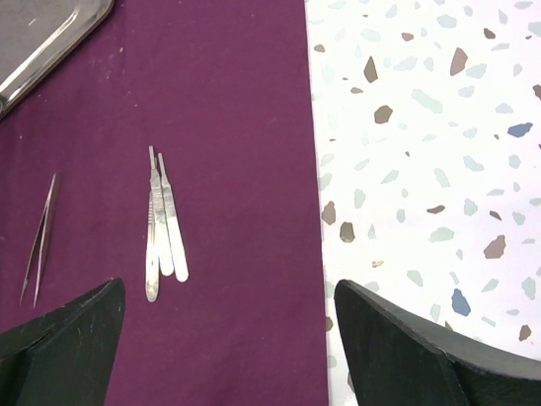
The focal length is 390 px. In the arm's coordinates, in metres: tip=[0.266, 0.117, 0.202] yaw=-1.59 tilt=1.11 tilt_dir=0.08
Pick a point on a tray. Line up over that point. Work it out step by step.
Tray: at (31, 34)
Spot straight below the gripper: (275, 312)
Error right in the picture ≈ -0.259 m
Error up in the picture ≈ 0.303 m
Picture right, in the arm's axes = (cos(yaw), sin(yaw)) = (cos(-1.59), sin(-1.59)) = (-0.019, -1.000)
Picture up, in the arm's axes = (-sin(yaw), cos(yaw)) = (1.000, -0.019)
Move = error right * picture right + error up * picture up = -0.259 * (-0.019, -1.000) + 0.303 * (1.000, -0.019) = (0.308, 0.253) m
Goal = tip + move = (0.266, 0.117) + (0.308, 0.253) = (0.574, 0.370) m
Length of the move = sqrt(0.308^2 + 0.253^2) = 0.399 m
Lined up before moving (within 0.02 m)? 0.399 >= 0.02, so no
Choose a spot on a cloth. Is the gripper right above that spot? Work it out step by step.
Cloth: at (201, 81)
Spot straight below the gripper: (275, 312)
Error right in the picture ≈ -0.065 m
Error up in the picture ≈ 0.221 m
Picture right, in the arm's axes = (cos(yaw), sin(yaw)) = (cos(-1.59), sin(-1.59)) = (-0.019, -1.000)
Picture up, in the arm's axes = (-sin(yaw), cos(yaw)) = (1.000, -0.019)
Move = error right * picture right + error up * picture up = -0.065 * (-0.019, -1.000) + 0.221 * (1.000, -0.019) = (0.222, 0.061) m
Goal = tip + move = (0.266, 0.117) + (0.222, 0.061) = (0.488, 0.178) m
Length of the move = sqrt(0.222^2 + 0.061^2) = 0.230 m
Lined up (within 0.02 m)? 0.230 >= 0.02, so no
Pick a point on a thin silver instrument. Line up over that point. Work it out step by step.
Thin silver instrument: at (178, 251)
Spot straight below the gripper: (275, 312)
Error right in the picture ≈ -0.086 m
Error up in the picture ≈ 0.055 m
Picture right, in the arm's axes = (cos(yaw), sin(yaw)) = (cos(-1.59), sin(-1.59)) = (-0.019, -1.000)
Picture up, in the arm's axes = (-sin(yaw), cos(yaw)) = (1.000, -0.019)
Move = error right * picture right + error up * picture up = -0.086 * (-0.019, -1.000) + 0.055 * (1.000, -0.019) = (0.057, 0.085) m
Goal = tip + move = (0.266, 0.117) + (0.057, 0.085) = (0.323, 0.202) m
Length of the move = sqrt(0.057^2 + 0.085^2) = 0.102 m
Lined up before moving (within 0.02 m)? 0.102 >= 0.02, so no
